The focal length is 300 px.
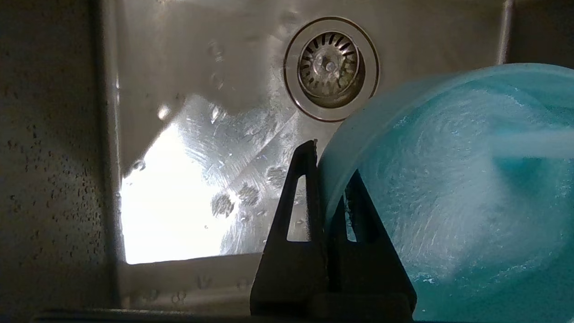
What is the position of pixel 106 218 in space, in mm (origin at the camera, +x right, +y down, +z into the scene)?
(-176, 56, 292)

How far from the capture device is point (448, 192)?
0.15 meters

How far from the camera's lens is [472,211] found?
15.2 centimetres

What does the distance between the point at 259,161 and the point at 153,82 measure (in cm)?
13.3

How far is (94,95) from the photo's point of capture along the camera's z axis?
27.1cm

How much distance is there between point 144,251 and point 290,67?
9.89 inches

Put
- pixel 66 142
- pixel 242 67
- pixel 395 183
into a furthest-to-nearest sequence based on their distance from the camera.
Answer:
pixel 242 67 → pixel 66 142 → pixel 395 183

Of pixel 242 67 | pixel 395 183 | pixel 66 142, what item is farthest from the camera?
pixel 242 67

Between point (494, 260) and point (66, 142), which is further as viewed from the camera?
point (66, 142)

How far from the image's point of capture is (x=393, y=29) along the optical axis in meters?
0.35

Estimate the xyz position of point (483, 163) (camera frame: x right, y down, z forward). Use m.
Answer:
(0.097, 0.001, 0.145)

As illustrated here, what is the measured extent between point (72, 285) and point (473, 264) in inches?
10.85

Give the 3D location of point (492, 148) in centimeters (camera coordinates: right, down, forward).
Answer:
(9.9, -0.6, 14.2)

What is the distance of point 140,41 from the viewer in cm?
28.5

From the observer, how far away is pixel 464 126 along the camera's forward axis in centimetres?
13.7

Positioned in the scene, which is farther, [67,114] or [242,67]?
[242,67]

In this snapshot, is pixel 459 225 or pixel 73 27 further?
pixel 73 27

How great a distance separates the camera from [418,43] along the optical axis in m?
0.36

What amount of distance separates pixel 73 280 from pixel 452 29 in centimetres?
46.7

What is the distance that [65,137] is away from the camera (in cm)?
22.3

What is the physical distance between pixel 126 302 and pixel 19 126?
224mm

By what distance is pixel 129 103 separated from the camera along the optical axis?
29.1cm

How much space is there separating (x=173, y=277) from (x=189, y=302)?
36 millimetres
